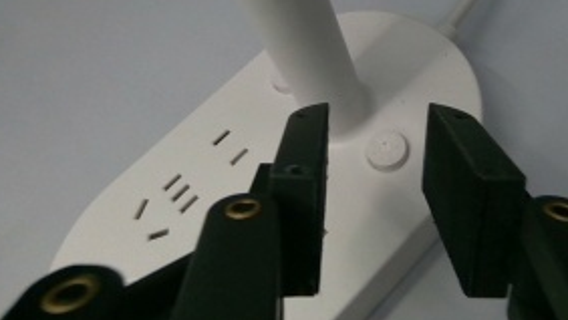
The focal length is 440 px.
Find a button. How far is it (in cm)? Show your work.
Pixel: (387, 147)
Opposite edges: (367, 150), (407, 150)
Size in the image = 407 - 367 = 40 px
Physical size: about 1.3 cm
Depth = focal length * physical size / size in the image = 440 * 1.3 / 40 = 14.3 cm
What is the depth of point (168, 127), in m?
0.217
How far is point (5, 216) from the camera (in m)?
0.217
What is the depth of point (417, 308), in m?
0.146
